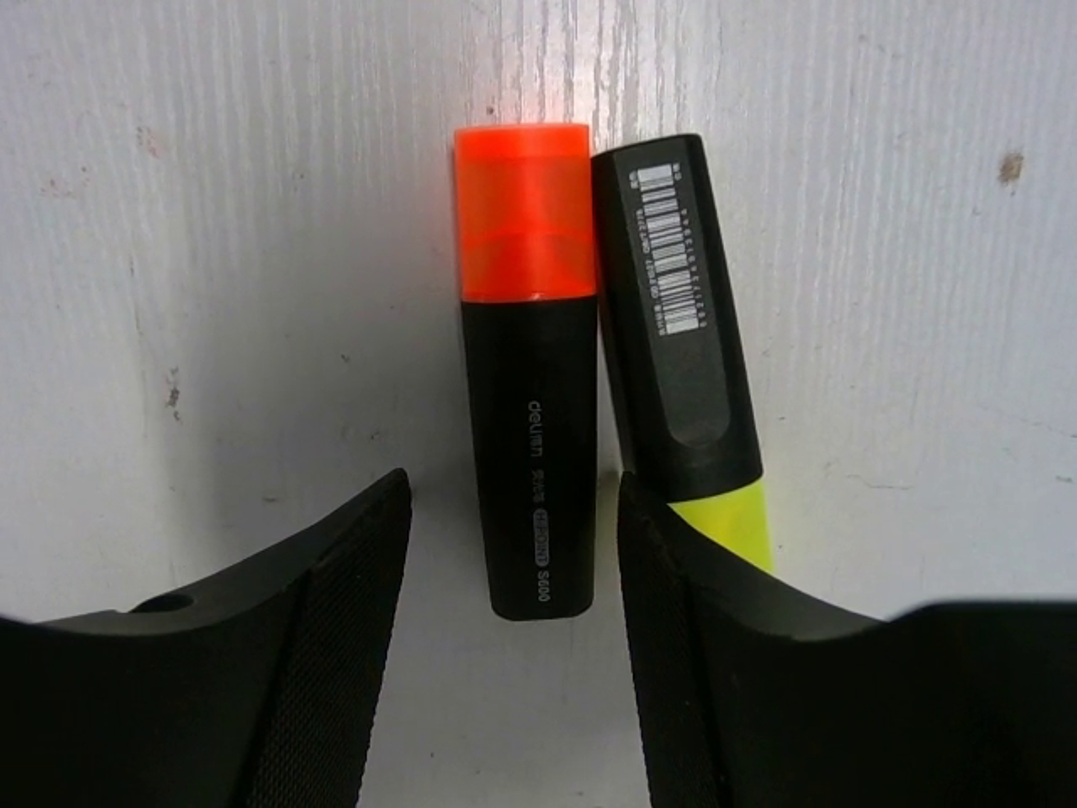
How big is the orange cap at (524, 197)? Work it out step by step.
Physical size ~ 3.2 cm
Edge pixels: (521, 126), (529, 300)
Apparent size = sqrt((529 - 521)**2 + (300 - 126)**2) = 174 px
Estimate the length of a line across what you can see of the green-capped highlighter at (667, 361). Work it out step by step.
Physical size ~ 2.7 cm
Edge pixels: (612, 371), (741, 349)
Apparent size = sqrt((741 - 612)**2 + (371 - 349)**2) = 131 px
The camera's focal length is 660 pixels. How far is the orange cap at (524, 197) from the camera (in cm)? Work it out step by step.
Distance from the camera = focal length * physical size / apparent size = 660 * 3.2 / 174 = 12.1 cm
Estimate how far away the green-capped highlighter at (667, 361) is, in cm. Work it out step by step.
Distance from the camera = focal length * physical size / apparent size = 660 * 2.7 / 131 = 13.6 cm
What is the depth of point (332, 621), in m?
0.094
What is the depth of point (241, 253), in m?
0.136
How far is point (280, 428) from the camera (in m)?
0.146
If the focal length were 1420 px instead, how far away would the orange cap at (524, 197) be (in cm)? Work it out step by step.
Distance from the camera = focal length * physical size / apparent size = 1420 * 3.2 / 174 = 26.1 cm
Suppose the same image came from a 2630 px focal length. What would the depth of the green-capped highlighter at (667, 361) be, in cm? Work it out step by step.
Distance from the camera = focal length * physical size / apparent size = 2630 * 2.7 / 131 = 54.2 cm
